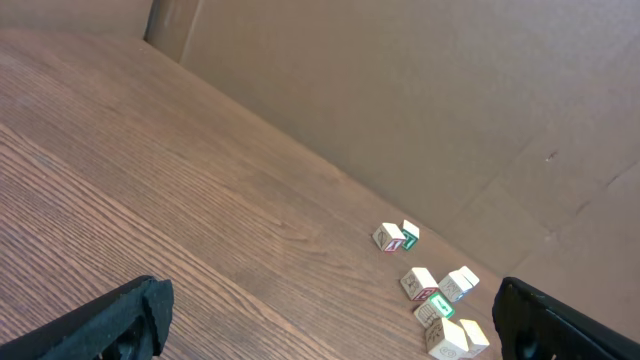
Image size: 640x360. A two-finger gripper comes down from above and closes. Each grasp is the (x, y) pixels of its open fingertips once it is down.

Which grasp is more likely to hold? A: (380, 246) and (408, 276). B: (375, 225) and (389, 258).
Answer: B

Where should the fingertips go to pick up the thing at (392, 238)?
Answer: [[372, 227], [399, 255]]

